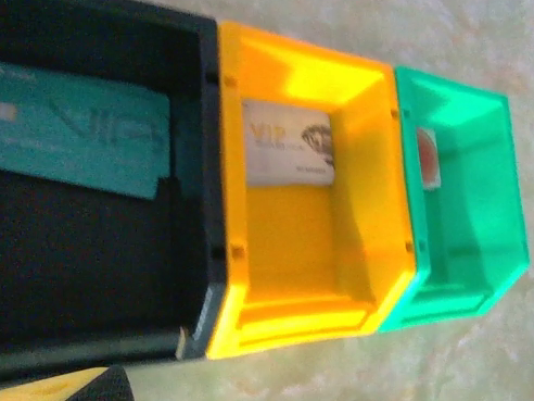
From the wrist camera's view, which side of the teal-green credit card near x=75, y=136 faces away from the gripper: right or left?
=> left
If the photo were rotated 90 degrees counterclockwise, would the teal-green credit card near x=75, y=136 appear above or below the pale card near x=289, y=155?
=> below
